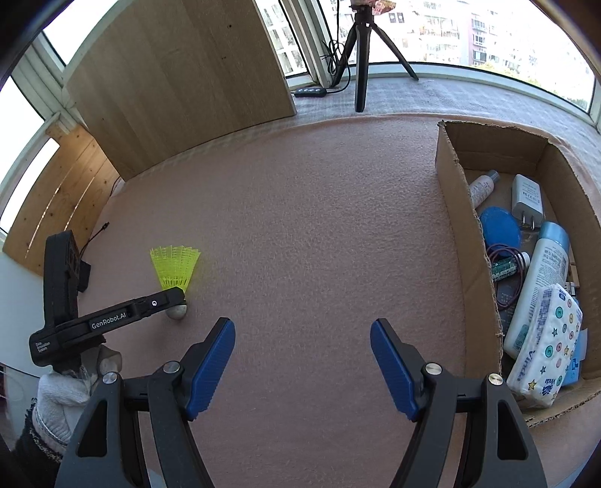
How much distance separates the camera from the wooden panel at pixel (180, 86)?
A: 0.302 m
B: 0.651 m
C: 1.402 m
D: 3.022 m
A

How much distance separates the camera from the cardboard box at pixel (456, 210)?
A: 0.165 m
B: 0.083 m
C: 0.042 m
A

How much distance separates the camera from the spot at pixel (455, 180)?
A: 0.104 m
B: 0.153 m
B

